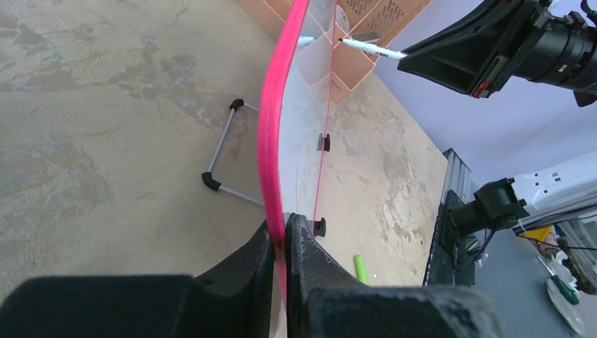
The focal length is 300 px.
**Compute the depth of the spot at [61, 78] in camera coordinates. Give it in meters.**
0.305 meters

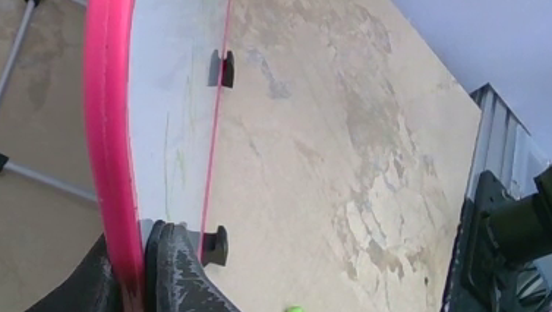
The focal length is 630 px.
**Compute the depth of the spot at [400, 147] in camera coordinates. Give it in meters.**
0.693 meters

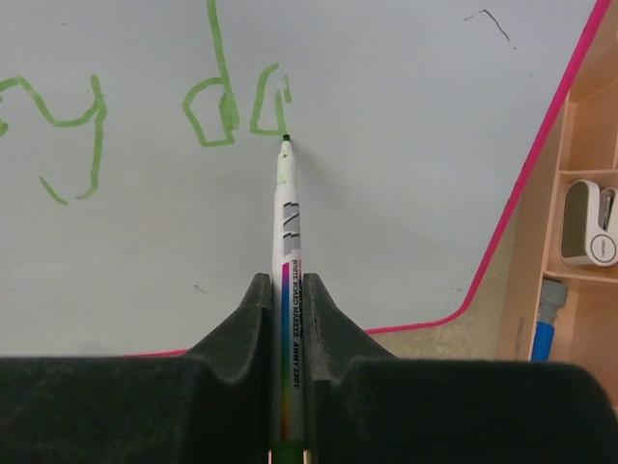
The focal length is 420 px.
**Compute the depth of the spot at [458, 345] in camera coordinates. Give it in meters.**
0.340 meters

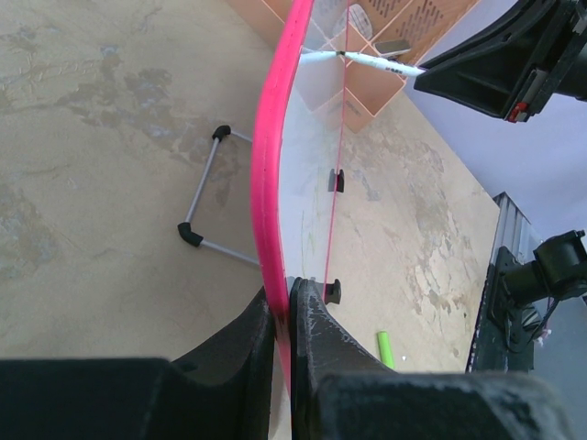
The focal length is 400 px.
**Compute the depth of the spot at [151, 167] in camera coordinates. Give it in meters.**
0.371 meters

